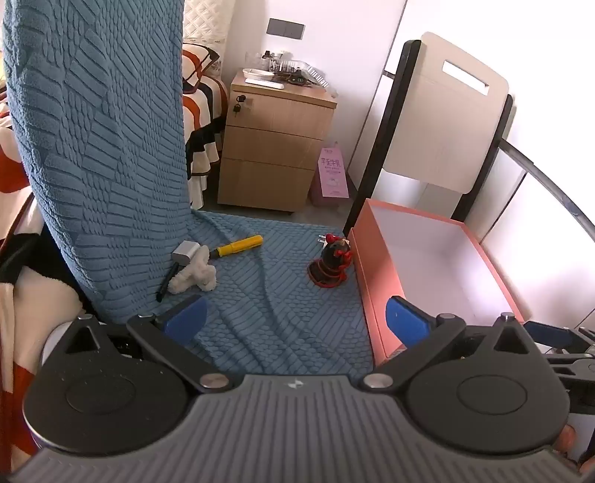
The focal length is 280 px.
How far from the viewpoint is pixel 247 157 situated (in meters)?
1.12

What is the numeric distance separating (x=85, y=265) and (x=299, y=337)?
34.2 centimetres

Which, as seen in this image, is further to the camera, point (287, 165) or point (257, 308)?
point (287, 165)

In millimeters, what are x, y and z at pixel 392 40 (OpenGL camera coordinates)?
(522, 1052, -1190)

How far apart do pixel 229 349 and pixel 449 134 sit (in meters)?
0.65

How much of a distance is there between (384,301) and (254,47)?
1.31 m

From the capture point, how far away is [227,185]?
3.930 ft

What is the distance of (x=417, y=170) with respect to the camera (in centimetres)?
60.9

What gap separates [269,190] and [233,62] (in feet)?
2.27

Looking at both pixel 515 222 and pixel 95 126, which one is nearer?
pixel 95 126

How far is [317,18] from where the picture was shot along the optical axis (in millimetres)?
1095

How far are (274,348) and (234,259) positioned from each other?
20.2 centimetres

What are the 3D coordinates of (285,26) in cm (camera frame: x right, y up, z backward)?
(-6.2, 102.9, -111.1)

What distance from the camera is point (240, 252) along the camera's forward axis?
0.56m

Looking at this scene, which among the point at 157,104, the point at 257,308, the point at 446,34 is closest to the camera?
the point at 157,104

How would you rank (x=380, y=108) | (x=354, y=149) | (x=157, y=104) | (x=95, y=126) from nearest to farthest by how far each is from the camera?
(x=95, y=126) → (x=157, y=104) → (x=380, y=108) → (x=354, y=149)

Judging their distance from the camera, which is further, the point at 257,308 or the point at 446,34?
the point at 446,34

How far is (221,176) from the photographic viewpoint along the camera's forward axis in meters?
1.17

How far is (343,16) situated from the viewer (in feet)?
3.59

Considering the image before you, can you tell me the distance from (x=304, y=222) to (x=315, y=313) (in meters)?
0.91

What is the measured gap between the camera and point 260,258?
552 millimetres

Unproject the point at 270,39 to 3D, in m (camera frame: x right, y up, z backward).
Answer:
(-0.133, 0.969, -1.143)

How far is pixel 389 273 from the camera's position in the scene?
45.5 cm
